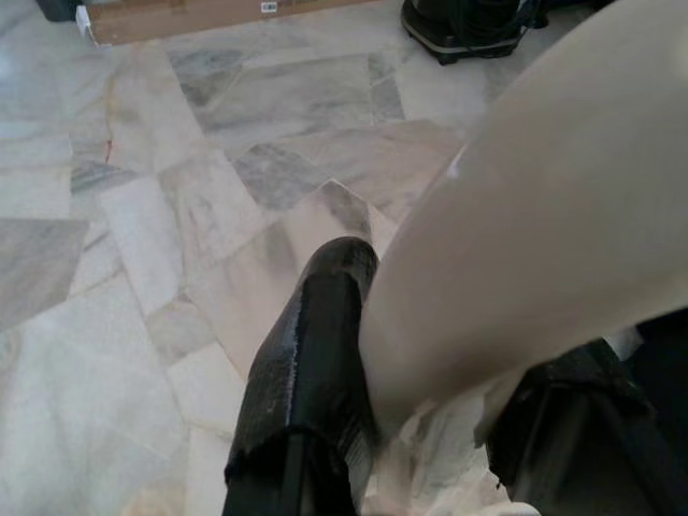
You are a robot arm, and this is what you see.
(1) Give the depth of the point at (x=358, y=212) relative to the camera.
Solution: 950 mm
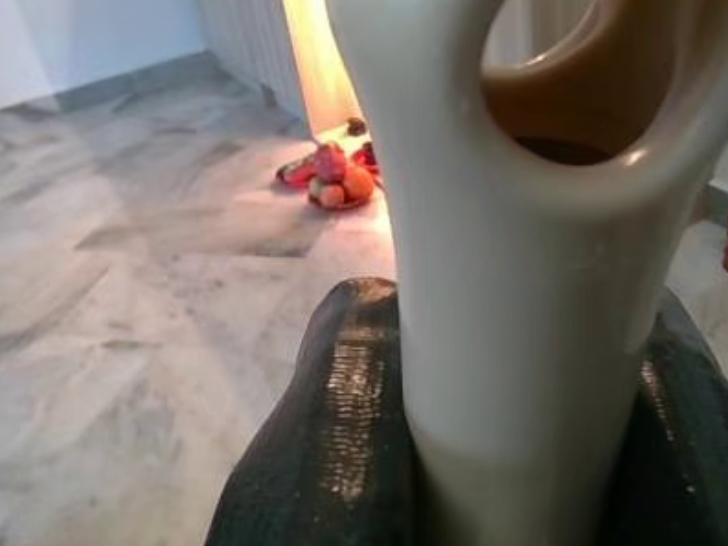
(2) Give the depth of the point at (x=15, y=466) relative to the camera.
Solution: 1209 mm
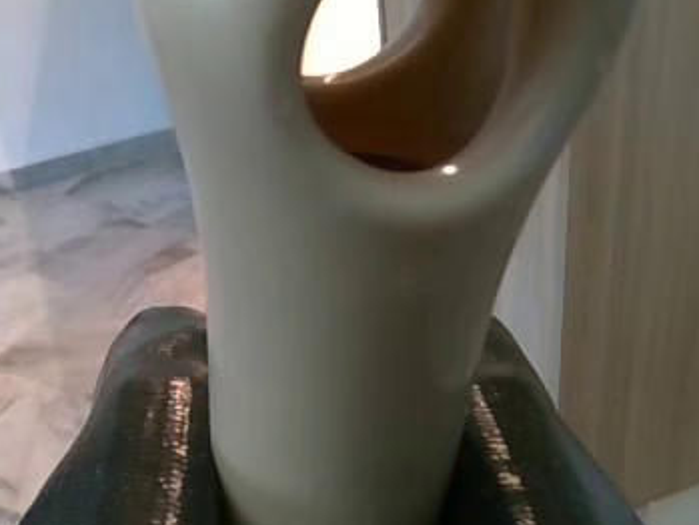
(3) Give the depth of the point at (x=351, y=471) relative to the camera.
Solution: 61 mm
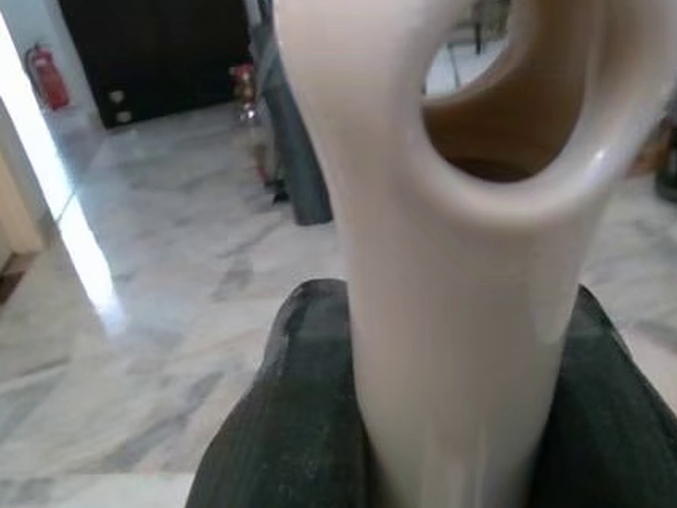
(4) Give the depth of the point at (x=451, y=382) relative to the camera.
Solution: 59 mm
